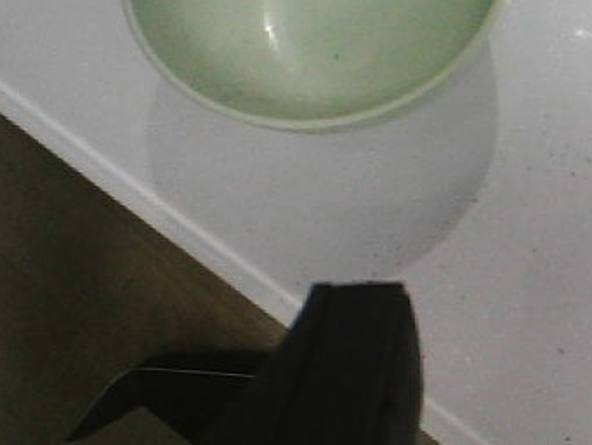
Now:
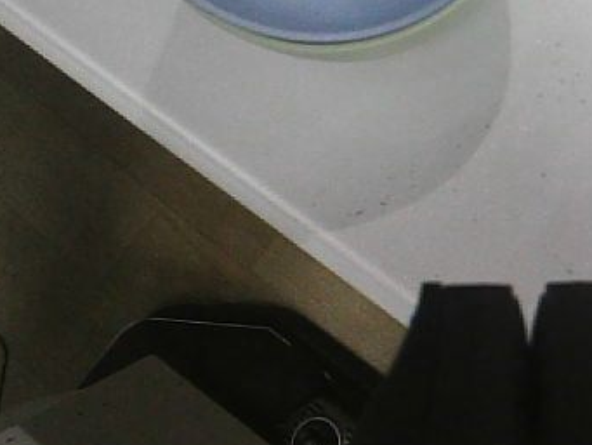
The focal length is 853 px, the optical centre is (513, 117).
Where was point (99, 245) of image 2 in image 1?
[89, 290]
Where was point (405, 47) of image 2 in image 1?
[392, 121]
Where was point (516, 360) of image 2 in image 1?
on the gripper
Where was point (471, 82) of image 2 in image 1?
[459, 156]
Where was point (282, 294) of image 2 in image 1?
[274, 338]
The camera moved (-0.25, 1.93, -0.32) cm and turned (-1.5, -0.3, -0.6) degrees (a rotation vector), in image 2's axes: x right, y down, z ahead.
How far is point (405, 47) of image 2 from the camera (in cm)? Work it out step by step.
Match in image 1: (392, 121)
Lens distortion: small
Corrected for the turn = (392, 121) rotated by (1.5, 0.3, 0.6) degrees = (397, 97)
Disparity in y = 97 - 47 = 50 px
Pixels from centre = 97 - 117 = -20 px
Depth = (focal length × move down - pixels from centre × move ahead) / disparity = (853 × 1.93 - (-20) × (-0.32)) / 50 = (1646.29 - 6.4) / 50 = 1639.89 / 50 = 32.8 cm
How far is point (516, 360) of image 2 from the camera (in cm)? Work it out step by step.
Match in image 1: it moves with the camera, so can't triangulate
Depth ≈ 9.5 cm
